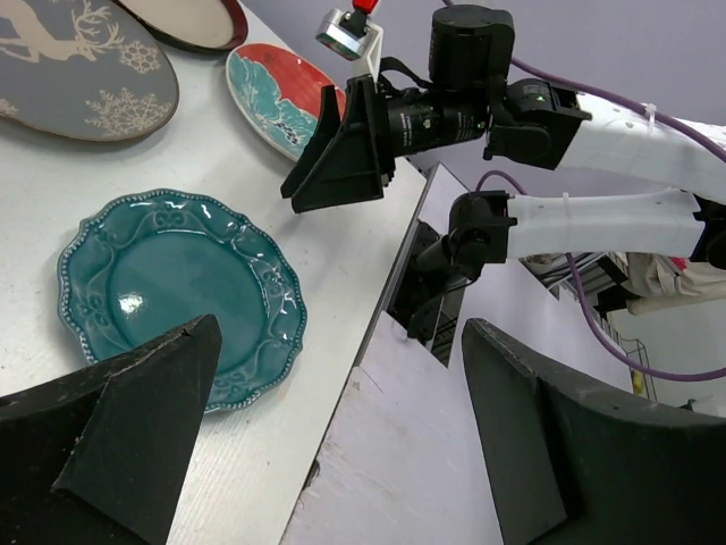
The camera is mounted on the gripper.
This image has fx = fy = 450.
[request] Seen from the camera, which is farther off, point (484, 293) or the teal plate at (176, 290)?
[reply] point (484, 293)
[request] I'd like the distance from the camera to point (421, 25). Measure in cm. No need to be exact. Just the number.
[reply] 67
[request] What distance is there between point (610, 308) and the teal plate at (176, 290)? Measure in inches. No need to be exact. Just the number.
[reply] 73
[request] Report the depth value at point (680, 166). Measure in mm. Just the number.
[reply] 411
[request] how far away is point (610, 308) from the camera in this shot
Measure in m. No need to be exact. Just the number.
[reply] 1.79
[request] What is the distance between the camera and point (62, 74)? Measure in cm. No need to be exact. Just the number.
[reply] 41
